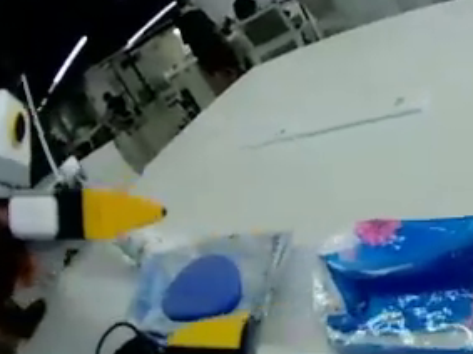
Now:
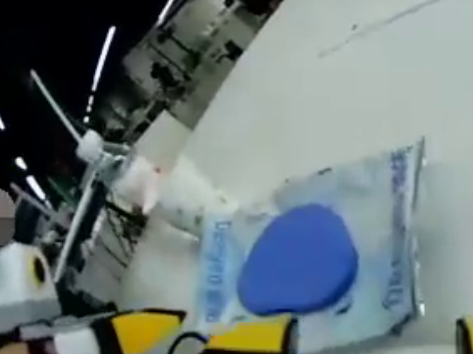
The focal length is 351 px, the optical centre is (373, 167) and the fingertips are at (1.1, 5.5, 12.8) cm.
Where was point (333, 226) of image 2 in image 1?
[230, 271]
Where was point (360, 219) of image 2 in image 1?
[246, 270]
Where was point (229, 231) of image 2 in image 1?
[161, 262]
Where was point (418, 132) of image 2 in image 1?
[292, 224]
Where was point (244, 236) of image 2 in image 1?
[171, 268]
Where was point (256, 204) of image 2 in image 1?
[183, 248]
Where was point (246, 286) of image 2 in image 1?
[167, 301]
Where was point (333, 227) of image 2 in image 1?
[230, 272]
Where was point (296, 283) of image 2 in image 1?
[202, 302]
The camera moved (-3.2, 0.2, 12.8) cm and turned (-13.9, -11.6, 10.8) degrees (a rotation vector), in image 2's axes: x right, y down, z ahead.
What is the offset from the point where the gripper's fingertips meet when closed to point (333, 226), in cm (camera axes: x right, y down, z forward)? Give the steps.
Match in image 1: (230, 271)
Lens distortion: too large to triangulate
Depth by eye ≈ 20.7 cm
Right of the camera = (x - centre x) * depth / focal length = (333 - 373) * 20.7 / 351 = -2.4 cm
Down from the camera = (y - centre y) * depth / focal length = (226 - 167) * 20.7 / 351 = 3.5 cm
From the fingertips = (right, down, depth) - fingertips = (-2.4, 3.5, 20.7) - (1.1, 5.5, 12.8) = (-3.5, -2.0, 7.9) cm
Between the fingers? no
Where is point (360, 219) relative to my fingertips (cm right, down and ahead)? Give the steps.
Match in image 1: (246, 270)
Lens distortion: too large to triangulate
Depth by eye ≈ 19.8 cm
Right of the camera = (x - centre x) * depth / focal length = (360 - 373) * 19.8 / 351 = -0.7 cm
Down from the camera = (y - centre y) * depth / focal length = (219 - 167) * 19.8 / 351 = 2.9 cm
From the fingertips = (right, down, depth) - fingertips = (-0.7, 2.9, 19.8) - (1.1, 5.5, 12.8) = (-1.8, -2.6, 7.0) cm
Between the fingers? no
